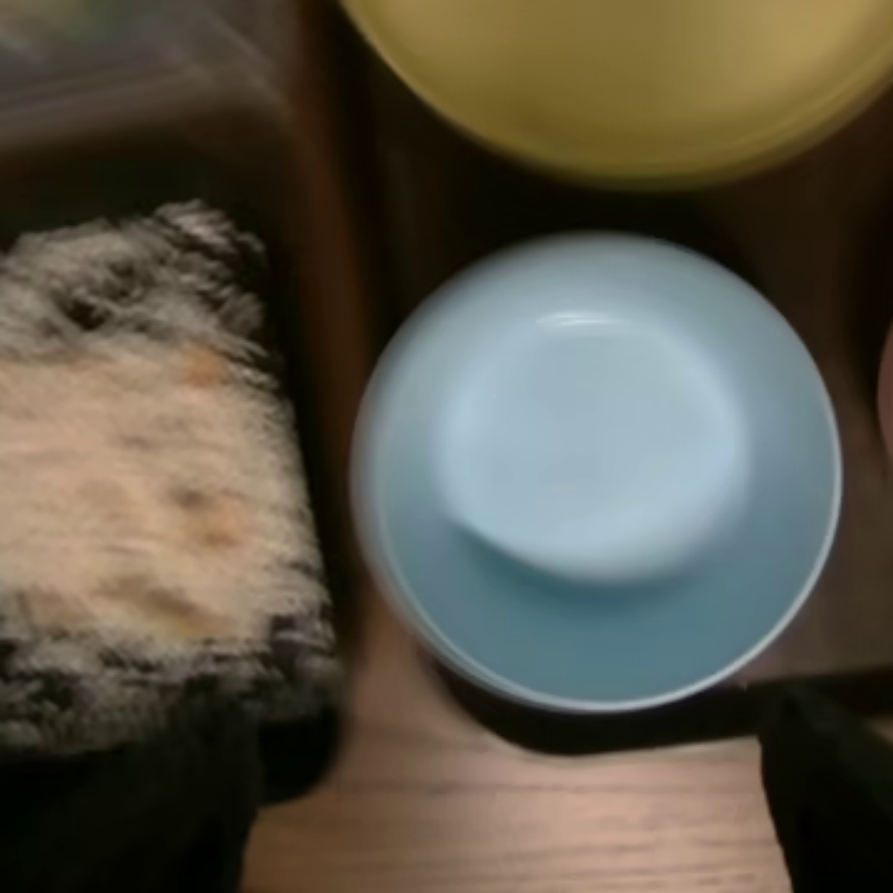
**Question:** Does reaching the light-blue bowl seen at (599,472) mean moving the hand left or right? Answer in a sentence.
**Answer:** Horizontally, the light-blue bowl seen at (599,472) is offset from the gripper to the right.

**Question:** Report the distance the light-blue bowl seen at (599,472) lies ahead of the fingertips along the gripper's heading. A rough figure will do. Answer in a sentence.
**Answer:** Looking down the gripper's axis, the fingertips are behind the light-blue bowl seen at (599,472) by 14 cm.

